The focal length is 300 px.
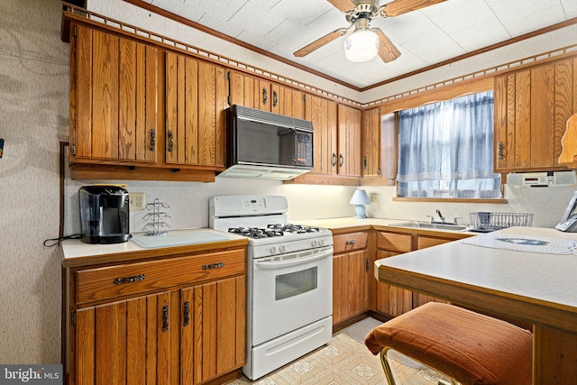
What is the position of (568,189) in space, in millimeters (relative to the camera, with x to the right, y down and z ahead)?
(2174, -21, 2309)

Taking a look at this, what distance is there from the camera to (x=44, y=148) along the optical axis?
1839 millimetres

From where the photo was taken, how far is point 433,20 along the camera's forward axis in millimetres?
2186

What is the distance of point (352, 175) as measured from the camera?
3.30 m

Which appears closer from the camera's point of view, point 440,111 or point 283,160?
point 283,160

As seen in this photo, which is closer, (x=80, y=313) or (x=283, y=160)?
(x=80, y=313)

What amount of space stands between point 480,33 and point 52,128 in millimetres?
3187

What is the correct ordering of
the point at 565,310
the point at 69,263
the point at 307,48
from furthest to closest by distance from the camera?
the point at 307,48 > the point at 69,263 > the point at 565,310

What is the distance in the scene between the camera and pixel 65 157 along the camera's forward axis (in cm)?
189

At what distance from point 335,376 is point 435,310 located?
106 cm

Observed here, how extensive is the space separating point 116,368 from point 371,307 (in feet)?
7.13

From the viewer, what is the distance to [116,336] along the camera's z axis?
4.92ft

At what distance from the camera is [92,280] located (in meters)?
1.43

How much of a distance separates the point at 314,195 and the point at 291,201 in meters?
0.33

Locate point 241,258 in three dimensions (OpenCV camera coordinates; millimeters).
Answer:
(-310, 431, 1947)

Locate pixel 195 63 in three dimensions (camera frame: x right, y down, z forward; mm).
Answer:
(-664, -917, 2115)

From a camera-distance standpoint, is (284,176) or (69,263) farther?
(284,176)

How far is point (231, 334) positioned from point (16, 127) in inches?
70.8

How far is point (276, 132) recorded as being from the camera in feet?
8.10

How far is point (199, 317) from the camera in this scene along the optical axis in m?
1.77

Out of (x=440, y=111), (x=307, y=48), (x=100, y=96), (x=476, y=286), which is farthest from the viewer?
(x=440, y=111)

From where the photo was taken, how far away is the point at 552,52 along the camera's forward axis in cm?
224

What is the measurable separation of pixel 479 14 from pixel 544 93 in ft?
2.50
